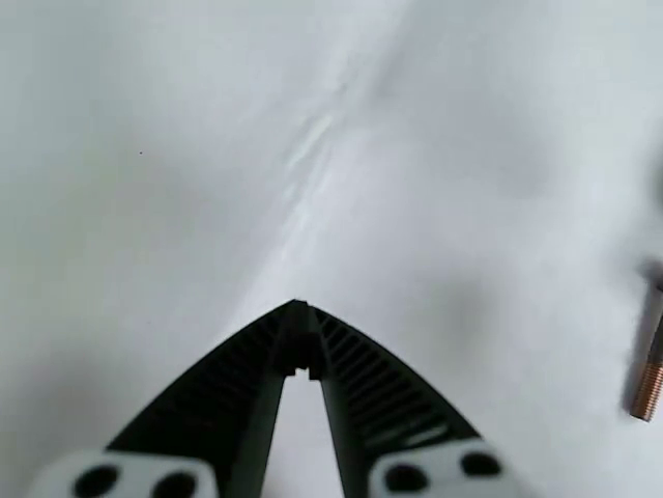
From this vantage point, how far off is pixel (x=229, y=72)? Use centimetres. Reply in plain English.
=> Roughly 25.9cm from the viewpoint.
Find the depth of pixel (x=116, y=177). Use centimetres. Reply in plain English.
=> 24.5cm from the camera.
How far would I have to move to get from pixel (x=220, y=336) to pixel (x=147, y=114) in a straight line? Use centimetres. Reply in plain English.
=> Just about 12.5cm.
